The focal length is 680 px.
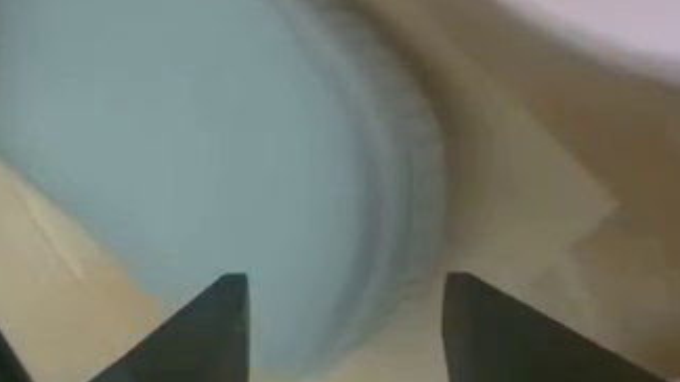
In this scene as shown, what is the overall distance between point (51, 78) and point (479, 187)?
0.389 feet

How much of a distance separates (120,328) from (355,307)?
116 mm

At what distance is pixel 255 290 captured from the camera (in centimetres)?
15.0

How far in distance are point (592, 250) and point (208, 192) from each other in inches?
3.24

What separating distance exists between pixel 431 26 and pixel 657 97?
4.6 centimetres

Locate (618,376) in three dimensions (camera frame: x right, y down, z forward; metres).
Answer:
(0.029, 0.019, 0.073)

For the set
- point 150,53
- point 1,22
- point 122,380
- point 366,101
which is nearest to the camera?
point 122,380

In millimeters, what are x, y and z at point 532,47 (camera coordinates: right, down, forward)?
(37, -28, 133)

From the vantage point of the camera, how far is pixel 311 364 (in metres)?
0.143

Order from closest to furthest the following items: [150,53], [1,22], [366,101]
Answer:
[366,101] < [150,53] < [1,22]

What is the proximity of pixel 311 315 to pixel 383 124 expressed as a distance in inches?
1.69

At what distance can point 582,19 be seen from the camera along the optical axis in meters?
0.100

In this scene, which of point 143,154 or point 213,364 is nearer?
point 213,364

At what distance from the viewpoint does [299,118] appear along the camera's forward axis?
0.136 metres

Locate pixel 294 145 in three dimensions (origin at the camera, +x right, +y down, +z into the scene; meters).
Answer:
(-0.009, -0.009, 0.137)

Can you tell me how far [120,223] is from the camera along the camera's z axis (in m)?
0.176

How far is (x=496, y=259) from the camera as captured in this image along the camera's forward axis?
14.6 centimetres

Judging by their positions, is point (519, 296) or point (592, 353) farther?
point (519, 296)

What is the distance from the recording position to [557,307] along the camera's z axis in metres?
0.140

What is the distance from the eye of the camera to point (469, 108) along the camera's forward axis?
0.142 meters

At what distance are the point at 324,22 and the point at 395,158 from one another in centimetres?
3.1

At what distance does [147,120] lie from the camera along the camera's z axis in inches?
6.42

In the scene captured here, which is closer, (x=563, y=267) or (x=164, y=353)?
(x=164, y=353)
